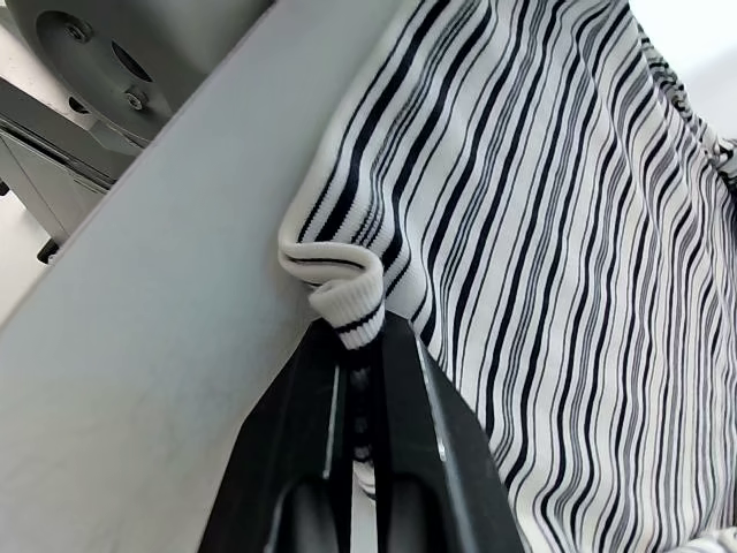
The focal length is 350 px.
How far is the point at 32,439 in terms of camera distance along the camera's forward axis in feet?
0.256

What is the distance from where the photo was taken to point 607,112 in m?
0.177

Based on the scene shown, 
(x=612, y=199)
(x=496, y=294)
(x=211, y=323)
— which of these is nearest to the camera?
(x=211, y=323)

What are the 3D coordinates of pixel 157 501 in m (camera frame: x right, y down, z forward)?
(-0.049, 0.047, 0.082)

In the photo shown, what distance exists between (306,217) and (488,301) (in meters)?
0.076

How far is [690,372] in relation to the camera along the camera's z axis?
0.205 meters

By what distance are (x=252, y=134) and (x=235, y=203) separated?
18 millimetres

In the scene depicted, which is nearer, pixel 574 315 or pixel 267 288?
pixel 267 288

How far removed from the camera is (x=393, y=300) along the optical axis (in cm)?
9.3

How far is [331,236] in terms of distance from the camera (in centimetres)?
8.8

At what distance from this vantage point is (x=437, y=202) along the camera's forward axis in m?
0.113

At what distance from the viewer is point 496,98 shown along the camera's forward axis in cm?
13.1

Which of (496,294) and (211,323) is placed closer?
(211,323)

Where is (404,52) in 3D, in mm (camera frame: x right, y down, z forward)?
(12, -74, 105)

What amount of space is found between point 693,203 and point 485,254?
0.634 feet

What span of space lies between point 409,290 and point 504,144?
0.080 meters

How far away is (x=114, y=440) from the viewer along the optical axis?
0.260 feet

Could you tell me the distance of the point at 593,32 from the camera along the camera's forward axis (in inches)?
6.64

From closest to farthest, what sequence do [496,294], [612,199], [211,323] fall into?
[211,323] < [496,294] < [612,199]

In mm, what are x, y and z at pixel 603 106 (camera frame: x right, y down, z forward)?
(120, -97, 176)

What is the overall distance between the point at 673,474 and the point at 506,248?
0.558 feet

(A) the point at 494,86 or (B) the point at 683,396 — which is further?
(B) the point at 683,396

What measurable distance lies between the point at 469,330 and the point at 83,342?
10.9 centimetres
